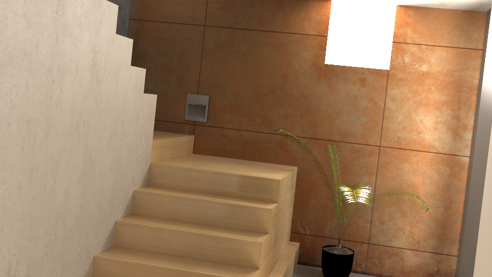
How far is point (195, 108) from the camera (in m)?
4.989
